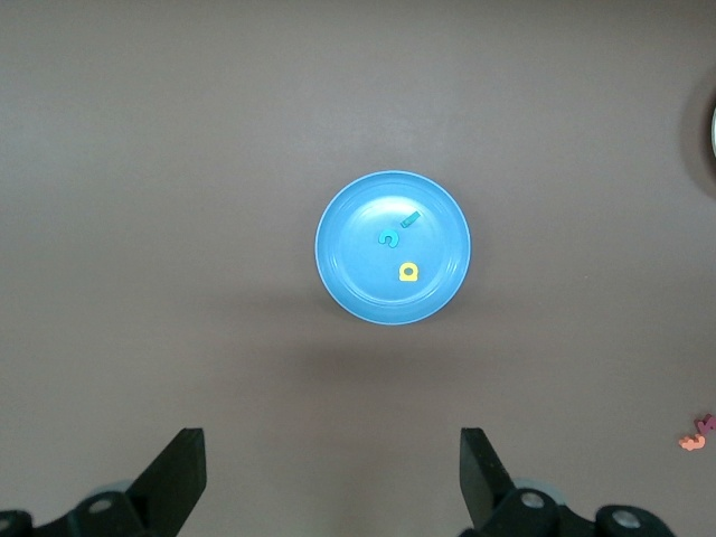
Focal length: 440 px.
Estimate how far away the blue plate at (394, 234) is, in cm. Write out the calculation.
Physical size ≈ 19.6 cm
Edge pixels: (316, 247), (470, 247)
Size in pixels = 470 − 316 = 154 px
Distance = focal length × physical size / size in pixels = 440 × 19.6 / 154 = 56.0 cm
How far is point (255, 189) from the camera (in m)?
0.57
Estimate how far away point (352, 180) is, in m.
0.57
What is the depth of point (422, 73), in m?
0.54
